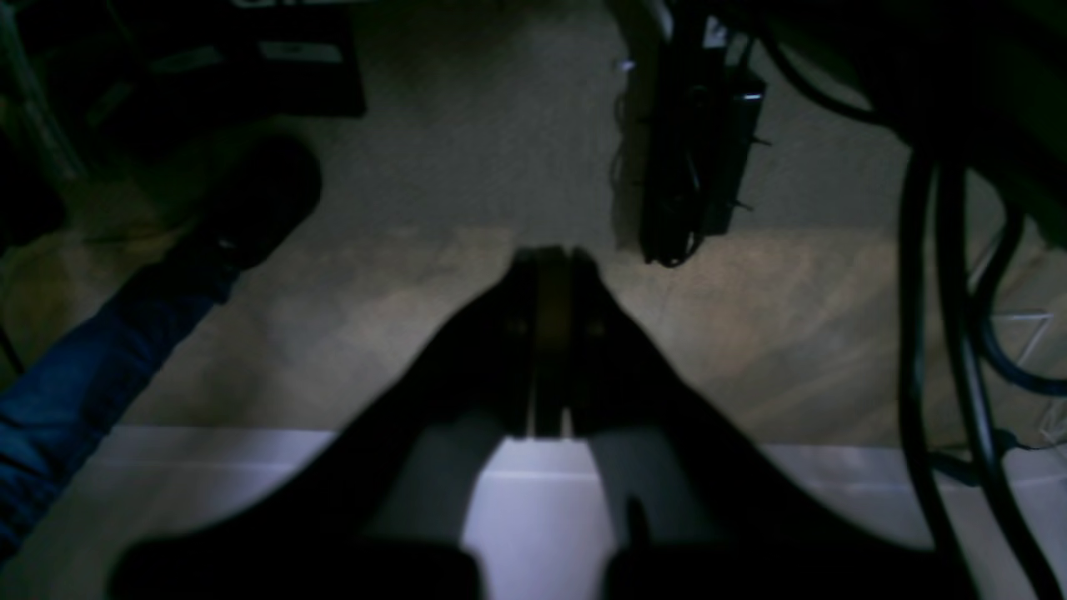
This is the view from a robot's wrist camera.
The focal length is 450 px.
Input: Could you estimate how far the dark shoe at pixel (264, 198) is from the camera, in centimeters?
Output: 69 cm
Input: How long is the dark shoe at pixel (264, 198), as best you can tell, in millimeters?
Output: 200 mm
